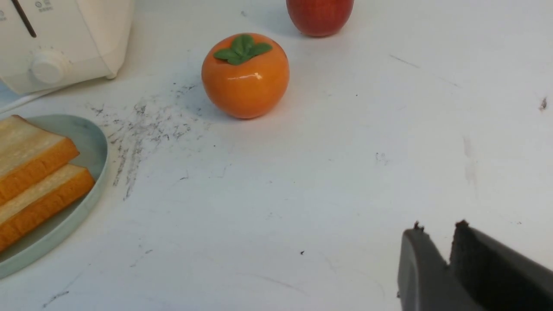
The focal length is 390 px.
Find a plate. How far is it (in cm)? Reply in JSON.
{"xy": [71, 126], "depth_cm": 38.7}
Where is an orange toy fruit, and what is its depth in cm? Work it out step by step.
Location: (244, 67)
Edge pixels: (222, 110), (269, 38)
Size in the image = sqrt((269 - 222)^2 + (110 - 38)^2) = 86 px
Real size: about 8.2 cm
Depth = focal length * real size / size in the image = 390 * 8.2 / 86 = 37.2 cm
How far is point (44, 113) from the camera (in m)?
0.441
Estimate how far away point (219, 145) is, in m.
0.360
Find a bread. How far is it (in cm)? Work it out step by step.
Location: (50, 195)
Edge pixels: (29, 188), (48, 218)
Size in the image = sqrt((48 - 29)^2 + (218 - 188)^2) = 36 px
Real size: about 2.6 cm
Depth = focal length * real size / size in the image = 390 * 2.6 / 36 = 28.2 cm
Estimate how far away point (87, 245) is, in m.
0.292
